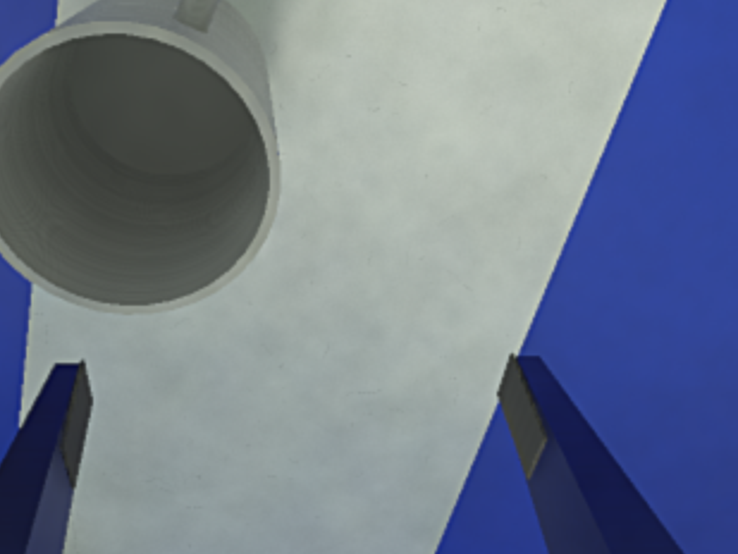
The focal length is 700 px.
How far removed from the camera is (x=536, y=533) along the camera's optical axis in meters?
0.427

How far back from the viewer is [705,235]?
0.346 meters

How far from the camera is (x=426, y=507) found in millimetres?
401

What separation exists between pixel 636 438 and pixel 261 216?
291 millimetres

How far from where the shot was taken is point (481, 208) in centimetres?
31.7

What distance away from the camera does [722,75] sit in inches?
12.11

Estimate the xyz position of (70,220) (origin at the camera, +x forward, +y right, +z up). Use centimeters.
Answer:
(21.4, -9.6, 1.8)

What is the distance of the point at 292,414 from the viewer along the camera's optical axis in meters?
0.356

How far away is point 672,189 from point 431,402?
0.151 metres

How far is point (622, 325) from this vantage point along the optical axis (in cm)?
36.4

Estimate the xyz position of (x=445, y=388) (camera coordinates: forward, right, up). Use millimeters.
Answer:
(363, 37, -55)

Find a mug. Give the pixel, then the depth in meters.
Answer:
[134, 142], 0.271 meters

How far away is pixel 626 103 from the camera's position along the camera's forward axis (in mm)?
307
